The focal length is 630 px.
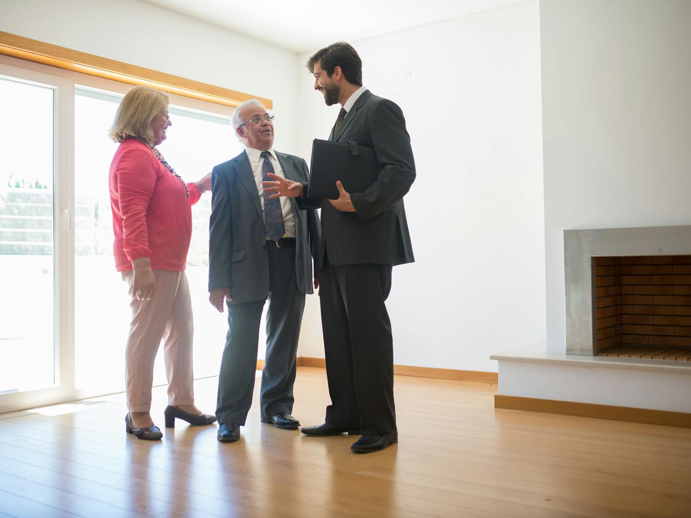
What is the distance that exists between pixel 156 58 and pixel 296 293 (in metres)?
2.14

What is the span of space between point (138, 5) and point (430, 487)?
11.4ft

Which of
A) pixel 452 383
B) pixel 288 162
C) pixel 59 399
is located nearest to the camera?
pixel 288 162

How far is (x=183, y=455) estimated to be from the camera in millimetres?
2473

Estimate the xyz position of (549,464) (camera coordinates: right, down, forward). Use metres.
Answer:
(0.75, 0.75, 2.33)

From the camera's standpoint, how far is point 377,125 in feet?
8.10

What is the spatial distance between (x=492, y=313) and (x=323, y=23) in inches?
95.8

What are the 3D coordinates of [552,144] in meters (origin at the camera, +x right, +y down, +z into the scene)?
(1.16, -0.64, 3.56)

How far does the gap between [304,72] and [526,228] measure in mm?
2361

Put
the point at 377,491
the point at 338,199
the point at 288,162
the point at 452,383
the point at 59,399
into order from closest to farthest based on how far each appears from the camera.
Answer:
1. the point at 377,491
2. the point at 338,199
3. the point at 288,162
4. the point at 59,399
5. the point at 452,383

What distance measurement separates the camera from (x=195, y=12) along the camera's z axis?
431 centimetres

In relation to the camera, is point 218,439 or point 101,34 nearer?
point 218,439

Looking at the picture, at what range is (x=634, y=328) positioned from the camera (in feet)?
12.6

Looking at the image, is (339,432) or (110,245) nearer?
(339,432)

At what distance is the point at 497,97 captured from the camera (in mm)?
4364

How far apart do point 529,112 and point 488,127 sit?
29 cm

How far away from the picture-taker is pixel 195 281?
466cm

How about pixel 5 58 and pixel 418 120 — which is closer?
pixel 5 58

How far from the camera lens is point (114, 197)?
9.22 feet

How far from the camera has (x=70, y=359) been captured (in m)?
3.69

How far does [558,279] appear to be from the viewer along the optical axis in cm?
356

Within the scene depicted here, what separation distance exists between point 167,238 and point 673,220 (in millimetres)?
2482

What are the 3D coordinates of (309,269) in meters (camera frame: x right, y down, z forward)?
(-0.17, 0.05, 2.95)
